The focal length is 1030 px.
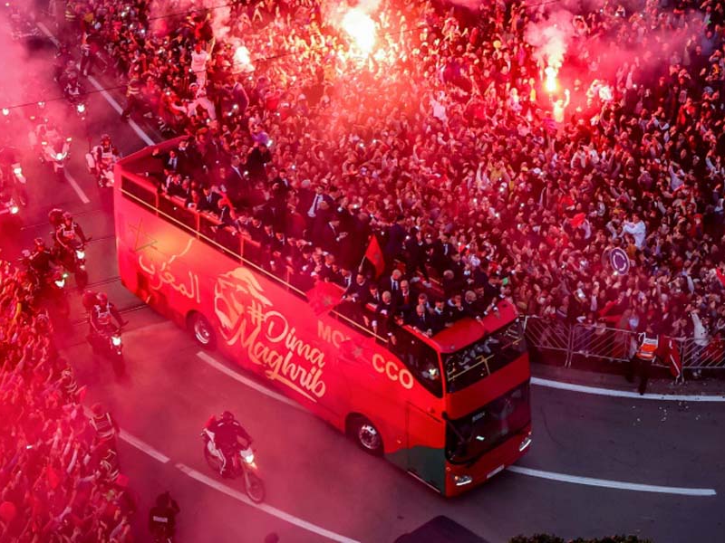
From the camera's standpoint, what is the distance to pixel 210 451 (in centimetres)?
1576

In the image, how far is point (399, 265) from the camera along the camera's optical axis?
15388 millimetres

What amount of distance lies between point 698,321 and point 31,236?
46.0 ft

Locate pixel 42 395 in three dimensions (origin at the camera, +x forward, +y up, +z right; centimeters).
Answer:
(1549, -186, -481)

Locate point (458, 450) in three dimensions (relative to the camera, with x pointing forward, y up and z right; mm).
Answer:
(14501, -2524, 1348)

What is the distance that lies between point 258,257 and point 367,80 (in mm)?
8822

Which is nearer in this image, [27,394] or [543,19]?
[27,394]

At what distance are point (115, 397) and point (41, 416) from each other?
9.71 ft

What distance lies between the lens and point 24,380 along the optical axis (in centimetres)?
1565

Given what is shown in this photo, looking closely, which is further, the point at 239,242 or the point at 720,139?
the point at 720,139

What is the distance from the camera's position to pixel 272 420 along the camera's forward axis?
17243 mm

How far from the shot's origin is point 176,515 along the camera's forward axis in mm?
15296

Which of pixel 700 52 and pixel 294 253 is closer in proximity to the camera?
pixel 294 253

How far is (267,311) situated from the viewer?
16.7 metres

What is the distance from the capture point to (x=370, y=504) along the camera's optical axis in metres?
15.5

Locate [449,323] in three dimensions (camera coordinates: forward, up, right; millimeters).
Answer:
(14470, -733, 1231)

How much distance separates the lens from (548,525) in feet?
49.6

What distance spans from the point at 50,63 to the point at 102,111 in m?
4.35

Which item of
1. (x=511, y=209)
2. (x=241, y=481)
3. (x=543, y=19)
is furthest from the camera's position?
(x=543, y=19)

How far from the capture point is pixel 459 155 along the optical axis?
21240 mm

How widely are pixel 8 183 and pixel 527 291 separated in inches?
502

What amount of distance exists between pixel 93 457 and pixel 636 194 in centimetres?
1152

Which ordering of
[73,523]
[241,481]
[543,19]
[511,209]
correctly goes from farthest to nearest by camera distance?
[543,19], [511,209], [241,481], [73,523]
